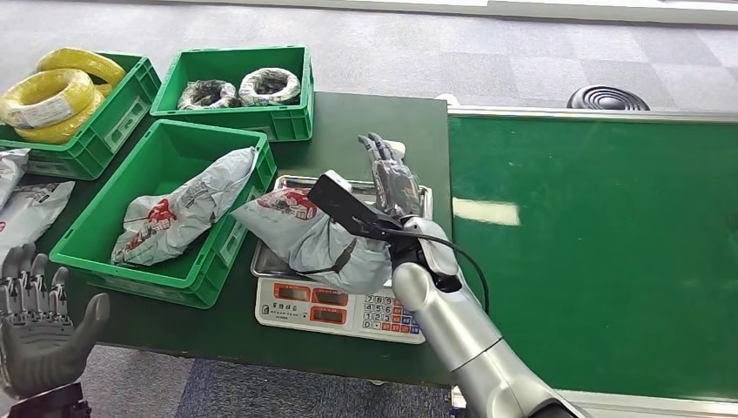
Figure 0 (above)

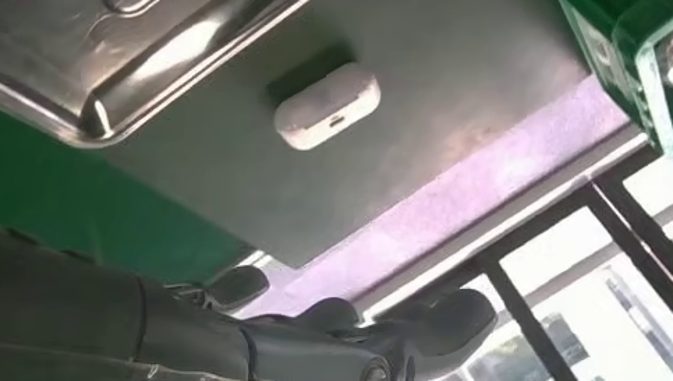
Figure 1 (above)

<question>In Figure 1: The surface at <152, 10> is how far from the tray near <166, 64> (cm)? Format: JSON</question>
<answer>{"value_cm": 2.8}</answer>
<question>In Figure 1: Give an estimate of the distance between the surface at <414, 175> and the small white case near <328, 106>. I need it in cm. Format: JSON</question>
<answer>{"value_cm": 21.2}</answer>
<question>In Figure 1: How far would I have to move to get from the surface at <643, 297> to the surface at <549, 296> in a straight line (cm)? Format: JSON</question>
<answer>{"value_cm": 36.6}</answer>
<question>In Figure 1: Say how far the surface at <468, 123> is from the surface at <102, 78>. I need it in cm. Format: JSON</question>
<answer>{"value_cm": 40.0}</answer>
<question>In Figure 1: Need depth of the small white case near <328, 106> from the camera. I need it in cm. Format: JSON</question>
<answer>{"value_cm": 45.8}</answer>
